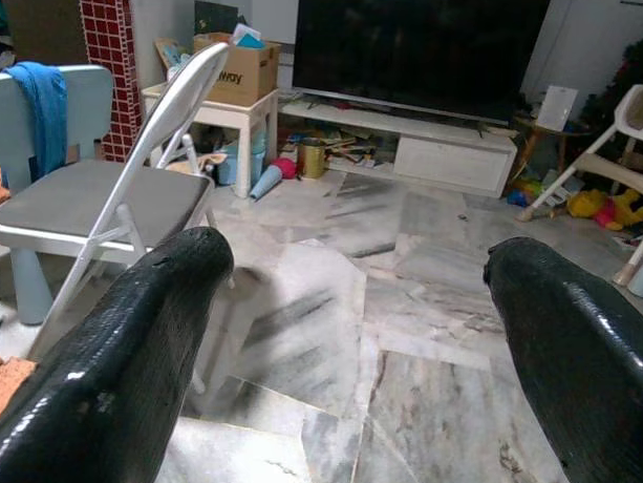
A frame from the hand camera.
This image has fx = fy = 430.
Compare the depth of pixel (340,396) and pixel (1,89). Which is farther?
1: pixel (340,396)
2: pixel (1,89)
1
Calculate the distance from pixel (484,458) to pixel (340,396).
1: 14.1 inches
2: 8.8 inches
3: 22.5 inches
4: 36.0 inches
1
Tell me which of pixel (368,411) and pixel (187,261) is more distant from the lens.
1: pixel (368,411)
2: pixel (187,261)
1
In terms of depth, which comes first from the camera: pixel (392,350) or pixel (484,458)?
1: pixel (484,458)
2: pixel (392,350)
1
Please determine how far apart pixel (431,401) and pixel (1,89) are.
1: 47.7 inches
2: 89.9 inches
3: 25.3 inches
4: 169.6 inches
1
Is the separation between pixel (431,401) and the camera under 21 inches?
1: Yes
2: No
2
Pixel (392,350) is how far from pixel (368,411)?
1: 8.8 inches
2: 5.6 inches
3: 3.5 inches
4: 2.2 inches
1
